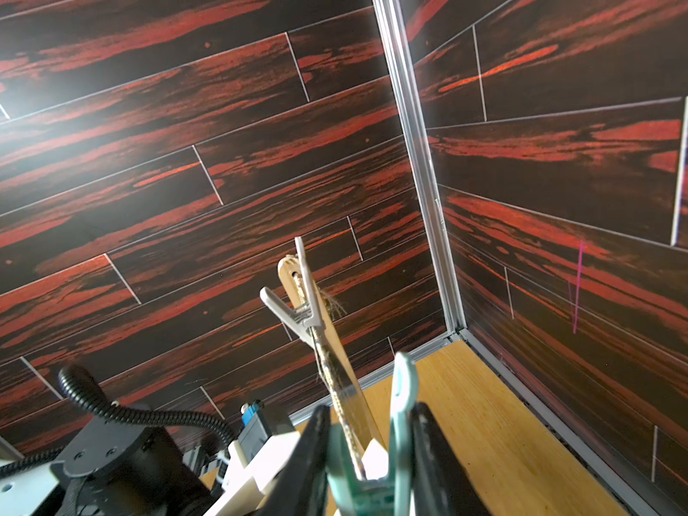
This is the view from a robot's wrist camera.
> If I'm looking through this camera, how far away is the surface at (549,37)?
Approximately 269 mm.
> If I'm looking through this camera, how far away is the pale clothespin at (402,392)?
Approximately 91 mm.
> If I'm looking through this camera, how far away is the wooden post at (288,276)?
Approximately 274 mm.
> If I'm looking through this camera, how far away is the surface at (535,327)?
Approximately 470 mm.
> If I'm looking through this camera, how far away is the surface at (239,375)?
Approximately 740 mm.
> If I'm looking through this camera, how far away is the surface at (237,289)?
Approximately 670 mm.
